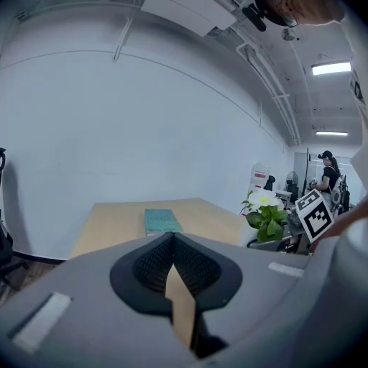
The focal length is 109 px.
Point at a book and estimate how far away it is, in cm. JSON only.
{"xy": [159, 220], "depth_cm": 53.4}
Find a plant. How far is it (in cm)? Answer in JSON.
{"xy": [267, 214], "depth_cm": 18.2}
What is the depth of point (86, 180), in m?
0.72
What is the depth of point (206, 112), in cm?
104.5
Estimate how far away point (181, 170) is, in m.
1.04
